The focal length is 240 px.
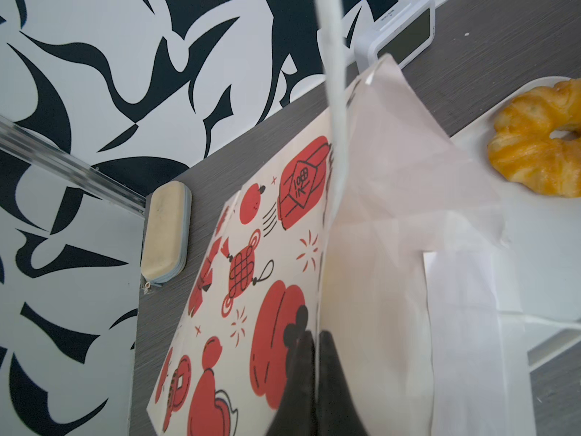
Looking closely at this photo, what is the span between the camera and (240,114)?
1.777 feet

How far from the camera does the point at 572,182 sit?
0.21 meters

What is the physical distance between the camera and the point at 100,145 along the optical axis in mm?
526

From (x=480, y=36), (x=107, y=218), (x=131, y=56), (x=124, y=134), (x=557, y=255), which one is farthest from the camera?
(x=107, y=218)

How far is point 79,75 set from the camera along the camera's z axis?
43.0 centimetres

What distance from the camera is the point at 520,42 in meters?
0.33

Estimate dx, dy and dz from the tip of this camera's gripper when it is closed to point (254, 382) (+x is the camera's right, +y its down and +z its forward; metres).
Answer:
(-0.026, 0.029, 0.031)

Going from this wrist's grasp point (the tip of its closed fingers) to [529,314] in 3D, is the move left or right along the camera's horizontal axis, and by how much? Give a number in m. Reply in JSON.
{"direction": "right", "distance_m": 0.218}

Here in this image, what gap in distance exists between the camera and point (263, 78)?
0.50 metres

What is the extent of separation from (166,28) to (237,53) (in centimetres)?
11.4

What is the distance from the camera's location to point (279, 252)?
0.461 ft

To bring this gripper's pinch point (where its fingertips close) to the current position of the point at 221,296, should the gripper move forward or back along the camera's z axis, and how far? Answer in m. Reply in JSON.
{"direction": "forward", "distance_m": 0.096}

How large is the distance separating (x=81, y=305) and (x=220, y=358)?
0.43m

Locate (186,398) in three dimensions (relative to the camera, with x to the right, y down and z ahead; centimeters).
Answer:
(-7.3, 11.9, 18.5)

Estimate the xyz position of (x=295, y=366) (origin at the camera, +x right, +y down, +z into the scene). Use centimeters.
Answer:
(0.2, 4.3, 7.7)

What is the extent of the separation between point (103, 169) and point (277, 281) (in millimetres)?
602

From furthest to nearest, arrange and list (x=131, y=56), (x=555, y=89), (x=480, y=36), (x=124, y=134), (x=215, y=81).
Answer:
(x=124, y=134) → (x=215, y=81) → (x=131, y=56) → (x=480, y=36) → (x=555, y=89)

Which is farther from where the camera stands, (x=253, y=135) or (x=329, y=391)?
(x=253, y=135)

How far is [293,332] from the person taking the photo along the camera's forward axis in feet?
0.37

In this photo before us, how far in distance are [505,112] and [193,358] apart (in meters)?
0.40

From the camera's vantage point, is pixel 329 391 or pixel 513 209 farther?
pixel 513 209

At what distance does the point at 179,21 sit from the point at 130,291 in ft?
1.59

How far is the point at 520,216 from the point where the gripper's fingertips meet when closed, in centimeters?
28.9

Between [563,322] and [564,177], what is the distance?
5.07 inches

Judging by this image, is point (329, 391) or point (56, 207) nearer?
point (329, 391)

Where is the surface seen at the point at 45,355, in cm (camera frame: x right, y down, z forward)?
(-34.7, 18.3, 39.2)

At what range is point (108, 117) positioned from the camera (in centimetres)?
48.9
